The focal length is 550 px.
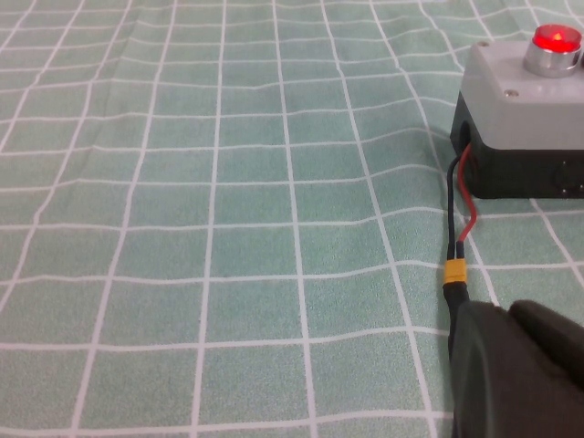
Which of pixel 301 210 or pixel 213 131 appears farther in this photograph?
pixel 213 131

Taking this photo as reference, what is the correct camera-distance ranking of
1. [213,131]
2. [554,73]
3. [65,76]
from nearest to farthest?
[554,73] → [213,131] → [65,76]

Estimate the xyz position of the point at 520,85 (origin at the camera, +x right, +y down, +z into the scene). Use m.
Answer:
(0.115, -0.071, 0.284)

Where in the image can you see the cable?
(451, 229)

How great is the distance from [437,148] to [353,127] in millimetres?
61

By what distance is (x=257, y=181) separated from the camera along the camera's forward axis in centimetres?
35.0

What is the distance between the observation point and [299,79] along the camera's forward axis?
443 mm

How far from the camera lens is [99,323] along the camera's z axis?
0.275 metres

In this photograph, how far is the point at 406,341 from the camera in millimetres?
249

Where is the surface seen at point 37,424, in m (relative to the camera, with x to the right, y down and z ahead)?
(-0.110, 0.086, 0.239)

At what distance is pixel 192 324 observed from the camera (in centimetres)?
27.0

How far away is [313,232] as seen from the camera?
0.310 meters

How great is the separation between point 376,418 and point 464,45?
347 mm

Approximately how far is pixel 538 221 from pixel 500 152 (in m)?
0.044

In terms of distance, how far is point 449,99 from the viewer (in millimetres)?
401

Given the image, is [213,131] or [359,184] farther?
[213,131]

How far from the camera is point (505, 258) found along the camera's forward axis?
0.927 ft

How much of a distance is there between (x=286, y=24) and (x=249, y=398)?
38.2 centimetres
